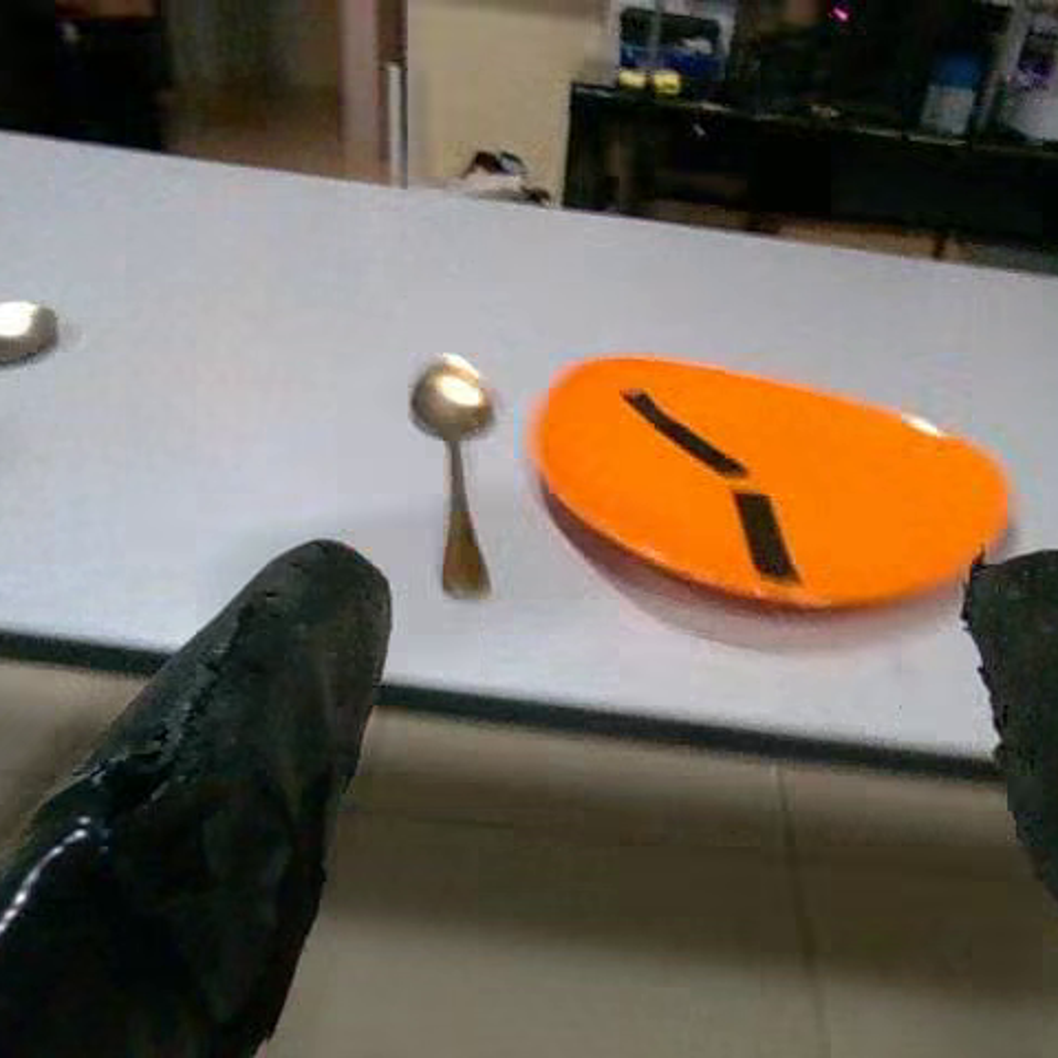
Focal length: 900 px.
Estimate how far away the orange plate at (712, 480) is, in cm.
38.5
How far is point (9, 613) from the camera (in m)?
0.296
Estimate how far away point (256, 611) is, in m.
0.079
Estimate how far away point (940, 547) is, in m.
0.361
